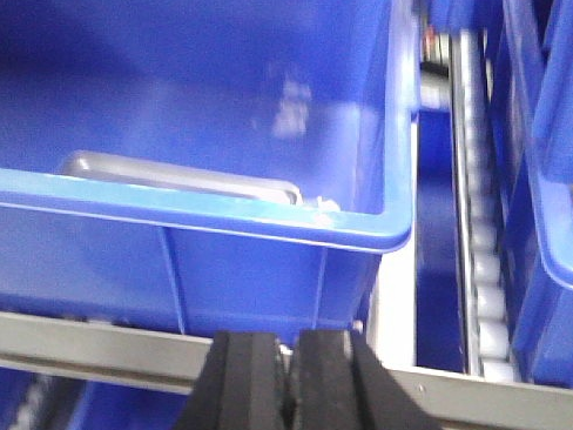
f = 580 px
Comparing the spot at pixel (543, 73) and the spot at pixel (218, 125), the more distant object is the spot at pixel (218, 125).
Comparing the spot at pixel (397, 328) and the spot at pixel (341, 269), the more distant object is the spot at pixel (397, 328).
Comparing the spot at pixel (53, 219) and the spot at pixel (112, 150), the more distant object is the spot at pixel (112, 150).
Measured from the camera, the spot at pixel (96, 197) is 0.327 metres away.
The 3D distance between the spot at pixel (218, 125) and the spot at pixel (543, 73) comes to 0.328 metres.
The direct distance between the spot at pixel (112, 150) and the spot at pixel (397, 328) works out to 0.328 metres.
